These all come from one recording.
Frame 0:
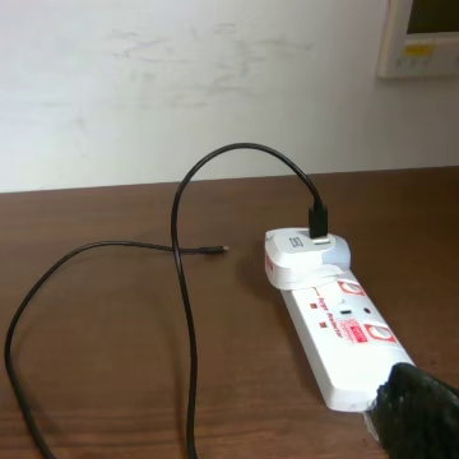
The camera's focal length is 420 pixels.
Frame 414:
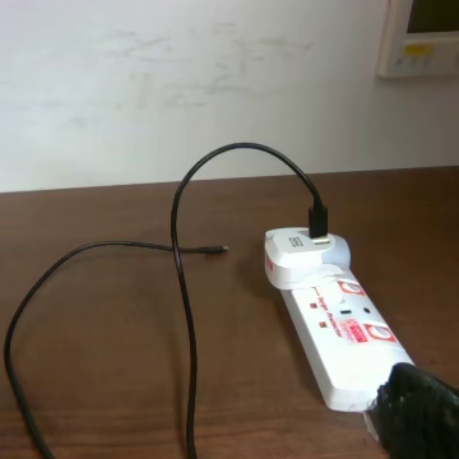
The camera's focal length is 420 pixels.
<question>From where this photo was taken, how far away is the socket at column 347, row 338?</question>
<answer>Looks like 30.0cm.</answer>
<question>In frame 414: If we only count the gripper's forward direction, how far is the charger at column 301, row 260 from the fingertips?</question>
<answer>Approximately 23.2cm.</answer>
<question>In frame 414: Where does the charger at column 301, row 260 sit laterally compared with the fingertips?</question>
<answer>9.1cm right to line up with the charger at column 301, row 260.</answer>
